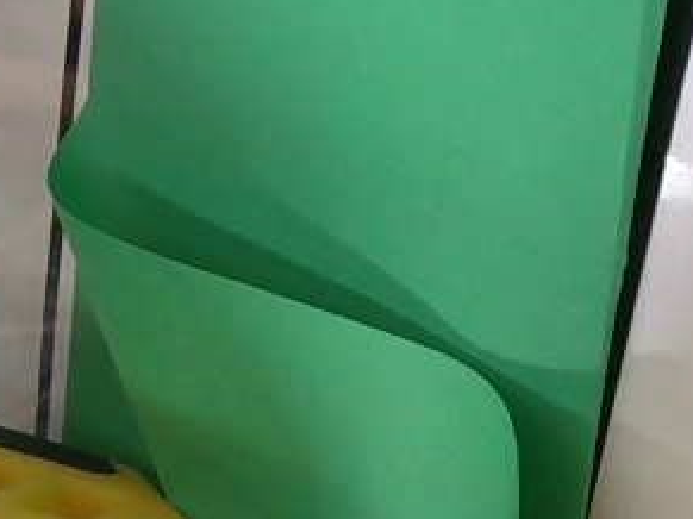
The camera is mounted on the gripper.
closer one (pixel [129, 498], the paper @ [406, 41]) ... the paper @ [406, 41]
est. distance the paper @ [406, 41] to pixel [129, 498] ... 70mm
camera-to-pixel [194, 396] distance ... 125mm
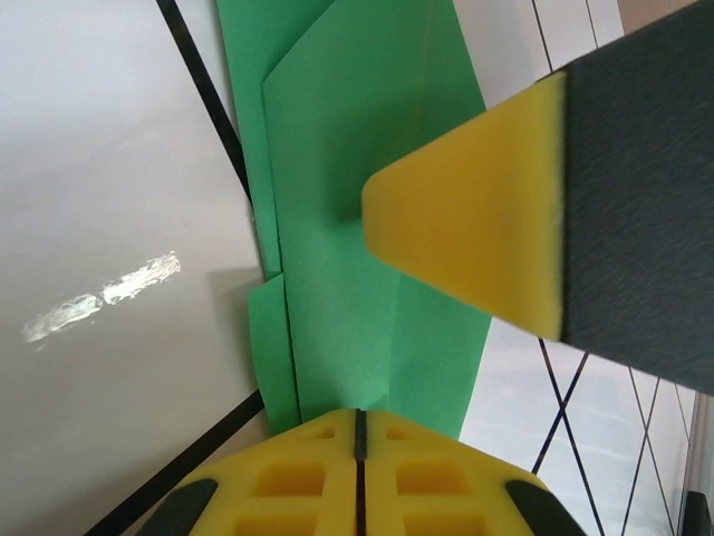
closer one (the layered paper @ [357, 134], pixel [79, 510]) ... pixel [79, 510]
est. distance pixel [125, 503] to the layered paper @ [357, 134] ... 84mm
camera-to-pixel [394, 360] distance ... 110mm
